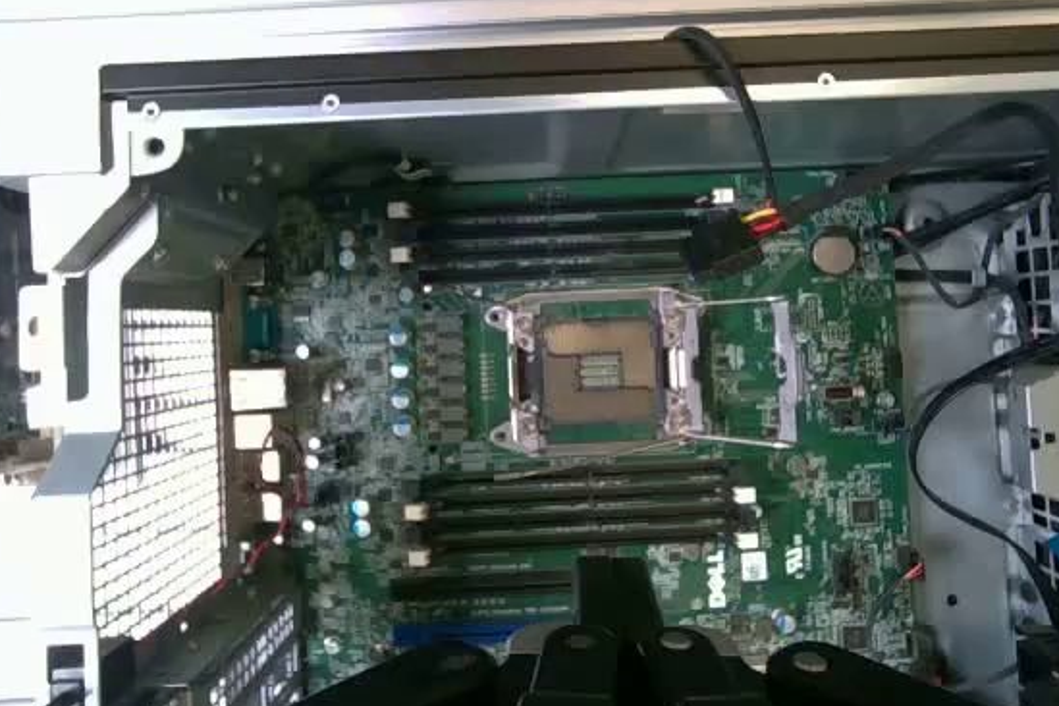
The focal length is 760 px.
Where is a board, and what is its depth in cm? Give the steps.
Position in the image: (386, 325)
Opposite edges: (302, 438), (899, 416)
Apparent size = sqrt((899 - 302)**2 + (438 - 416)**2) = 597 px
Real size ~ 28.2 cm
Depth = focal length * real size / apparent size = 760 * 28.2 / 597 = 35.9 cm
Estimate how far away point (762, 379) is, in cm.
35.9
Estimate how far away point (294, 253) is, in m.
0.361
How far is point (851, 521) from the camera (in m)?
0.355
